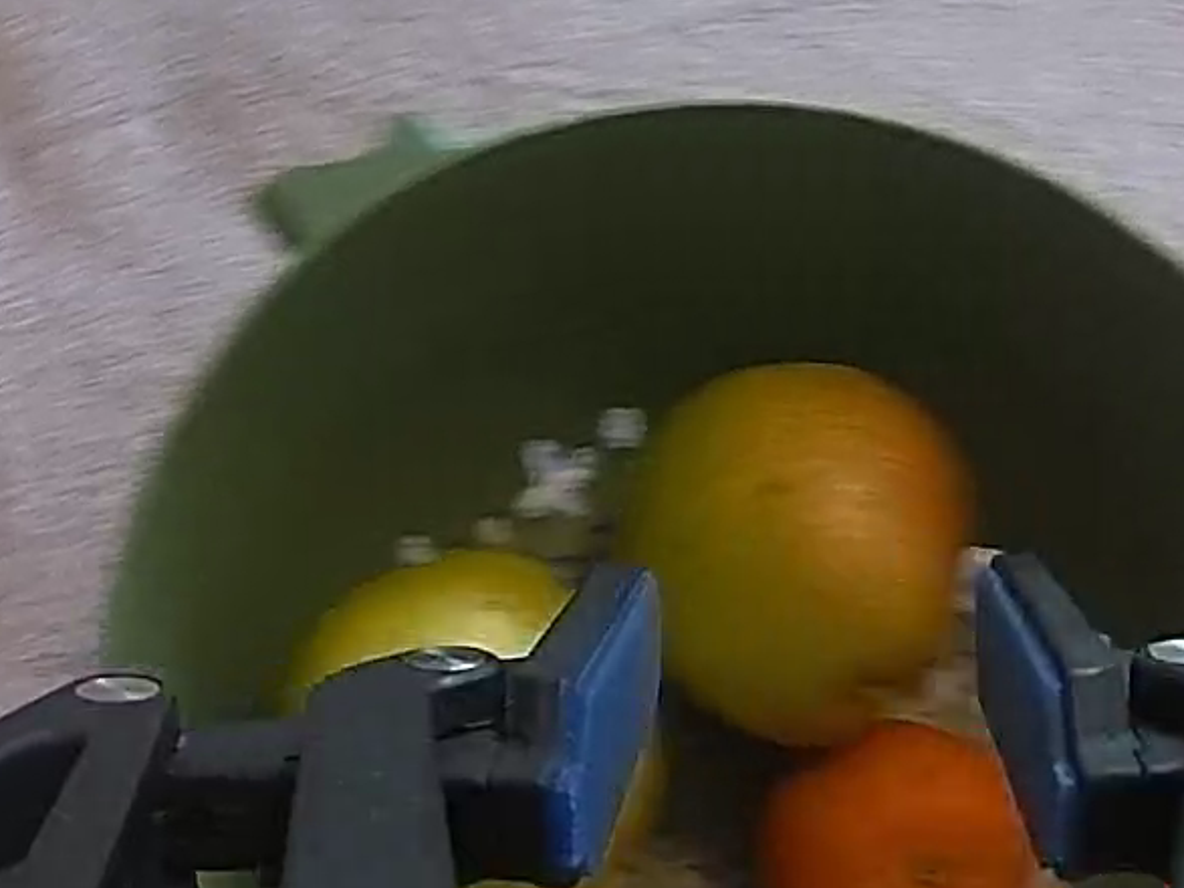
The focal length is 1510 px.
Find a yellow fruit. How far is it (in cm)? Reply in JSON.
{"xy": [803, 513], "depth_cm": 23.5}
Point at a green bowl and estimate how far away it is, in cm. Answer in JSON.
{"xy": [466, 303], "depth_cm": 24.6}
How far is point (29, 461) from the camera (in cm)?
25.4
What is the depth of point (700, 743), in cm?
26.4
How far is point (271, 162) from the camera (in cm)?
30.2
